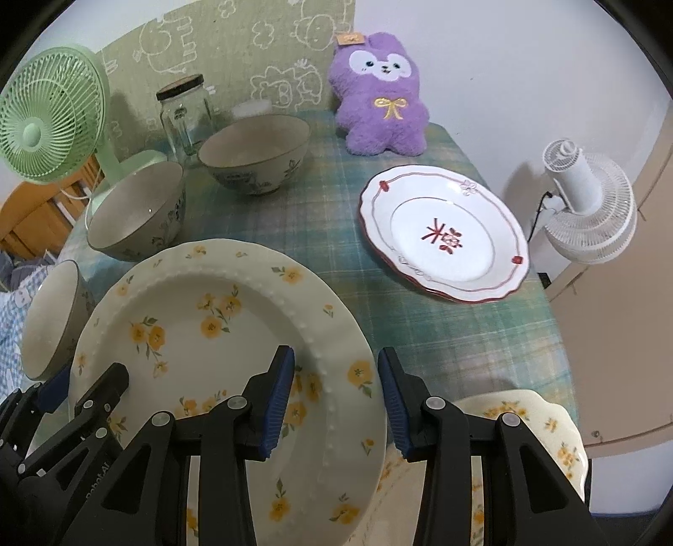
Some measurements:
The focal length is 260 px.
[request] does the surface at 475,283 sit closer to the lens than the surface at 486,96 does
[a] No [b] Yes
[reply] b
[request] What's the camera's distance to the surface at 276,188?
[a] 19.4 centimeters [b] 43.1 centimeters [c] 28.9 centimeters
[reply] c
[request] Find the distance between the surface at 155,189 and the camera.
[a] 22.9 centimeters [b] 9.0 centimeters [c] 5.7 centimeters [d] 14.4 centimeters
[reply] a
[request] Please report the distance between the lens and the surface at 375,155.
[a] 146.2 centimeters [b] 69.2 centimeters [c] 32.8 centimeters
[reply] c
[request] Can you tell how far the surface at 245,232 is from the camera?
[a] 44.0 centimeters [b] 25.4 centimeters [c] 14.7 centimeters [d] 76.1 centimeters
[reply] b
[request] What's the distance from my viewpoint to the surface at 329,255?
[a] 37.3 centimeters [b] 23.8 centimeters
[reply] b
